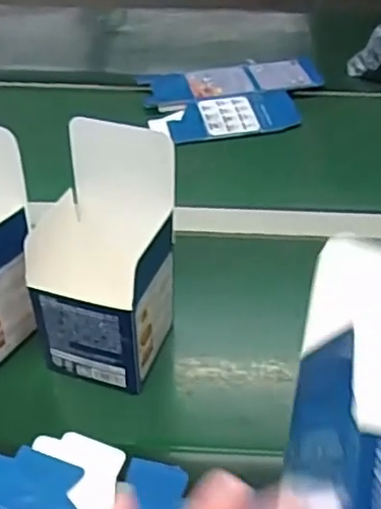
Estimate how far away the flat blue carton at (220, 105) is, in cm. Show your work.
Edge pixels: (146, 106), (323, 85)
Actual size ≈ 23.3 cm
Size in pixels = √((323 − 146)² + (106 − 85)²) = 178 px
Focal length ≈ 630 px
Distance from the camera = focal length × actual size ÷ size in pixels = 630 × 23.3 ÷ 178 = 82.5 cm
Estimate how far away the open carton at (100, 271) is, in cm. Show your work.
Edge pixels: (102, 120), (98, 382)
Actual size ≈ 19.8 cm
Size in pixels = √((102 − 98)² + (382 − 120)²) = 262 px
Distance from the camera = focal length × actual size ÷ size in pixels = 630 × 19.8 ÷ 262 = 47.6 cm
